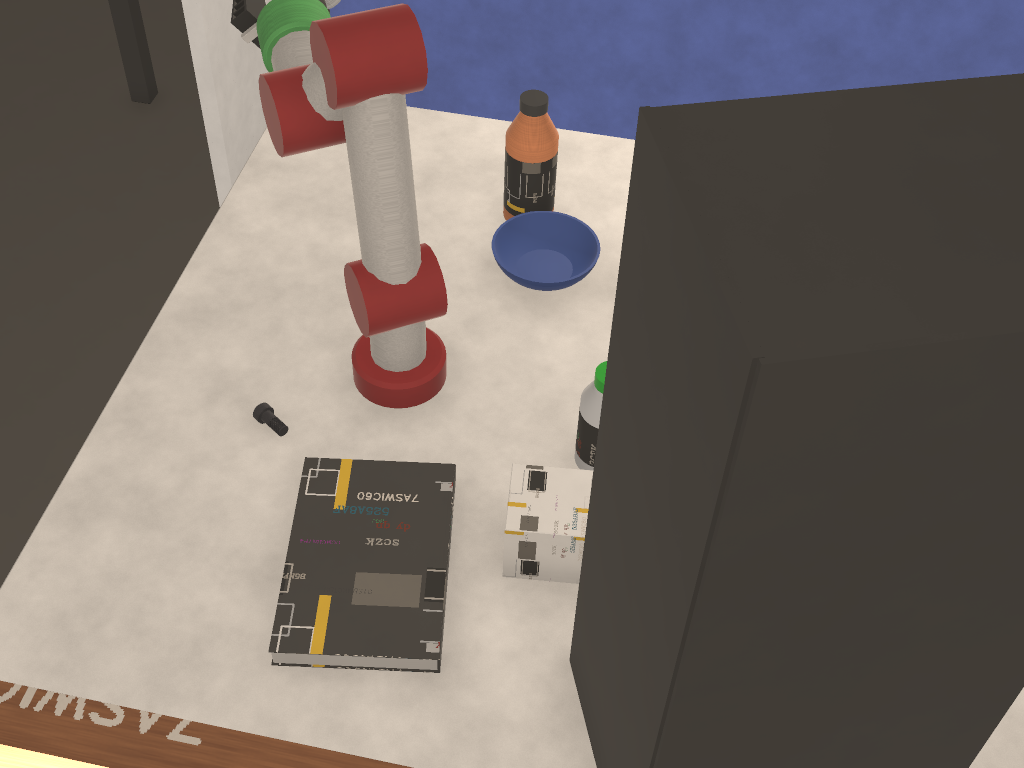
Tell me how much more distant the bowl at x=545, y=250 is than the spot at pixel x=309, y=592.
=> roughly 0.32 m
Tell me how much more distant the bottle at x=530, y=158 is than the book at x=366, y=567.
=> roughly 0.26 m
Tell me how much more distant the spot at pixel x=820, y=73 is than the spot at pixel x=543, y=238.
=> roughly 0.26 m
What's the difference between how far the spot at pixel x=240, y=274 is and how far the spot at pixel x=596, y=373 is from the camera?
=> roughly 0.24 m
Could you estimate how far the bolt at x=269, y=418 is from the camera?
=> roughly 1.16 m
How much distance separates the camera from the spot at pixel x=701, y=35?
=> roughly 1.60 m
